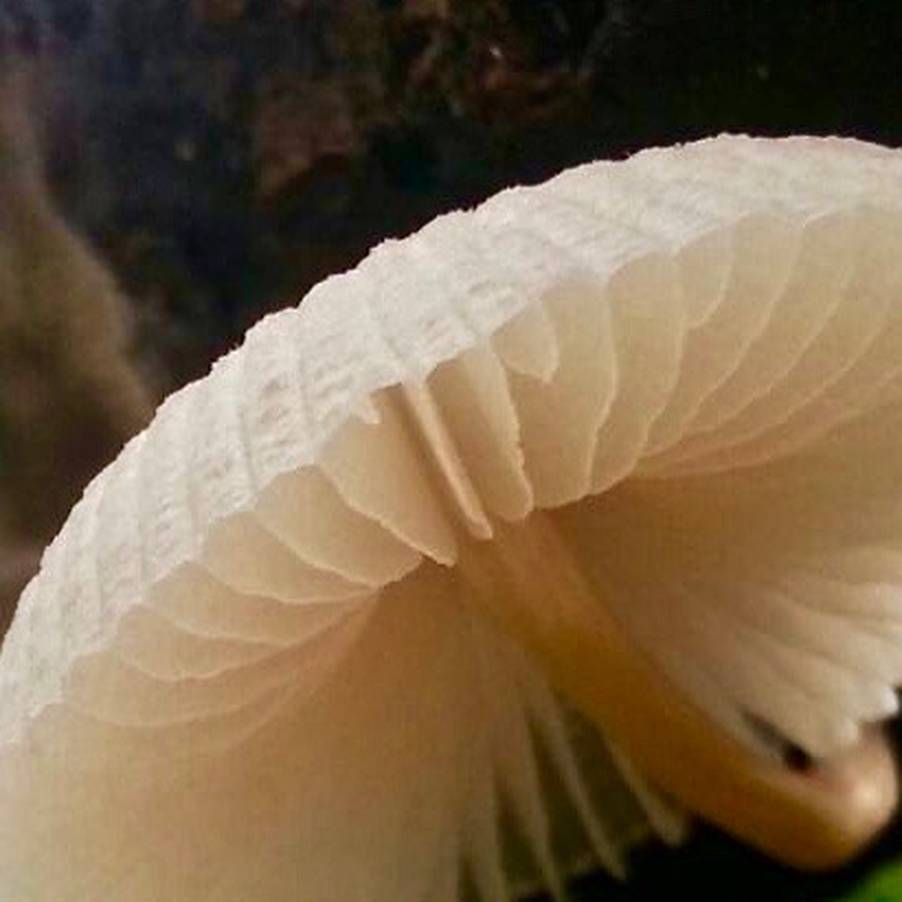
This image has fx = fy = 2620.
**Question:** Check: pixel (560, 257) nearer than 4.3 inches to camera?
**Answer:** Yes

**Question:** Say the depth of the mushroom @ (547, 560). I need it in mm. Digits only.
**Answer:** 100

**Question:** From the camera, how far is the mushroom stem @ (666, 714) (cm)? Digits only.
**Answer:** 10.2

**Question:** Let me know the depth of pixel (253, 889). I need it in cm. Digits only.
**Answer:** 10.8

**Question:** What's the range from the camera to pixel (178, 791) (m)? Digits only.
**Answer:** 0.102

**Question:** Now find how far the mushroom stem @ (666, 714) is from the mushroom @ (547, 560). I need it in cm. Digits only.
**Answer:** 0.8

